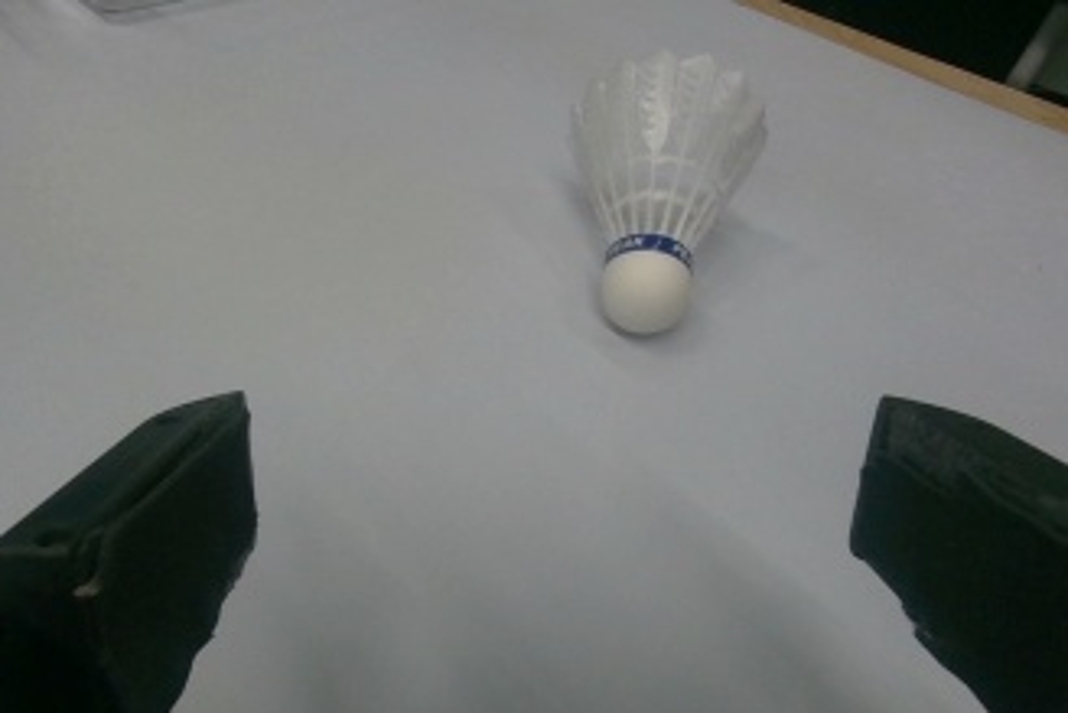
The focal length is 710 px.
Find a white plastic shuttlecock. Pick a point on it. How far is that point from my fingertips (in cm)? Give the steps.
Where the fingertips would meet: pixel (536, 431), depth ≈ 11.2 cm
White plastic shuttlecock: pixel (665, 115), depth ≈ 20.9 cm
Ahead = object depth - fingertip depth = 20.9 - 11.2 = 9.7 cm
Right of the fingertips ≈ 4.6 cm
Down from the fingertips ≈ -8.8 cm
Distance = √(ahead² + right² + down²) = √(9.7² + 4.6² + (-8.8)²) = 13.9 cm
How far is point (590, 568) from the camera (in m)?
0.16
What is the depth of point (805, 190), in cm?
27.5
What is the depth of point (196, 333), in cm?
19.8
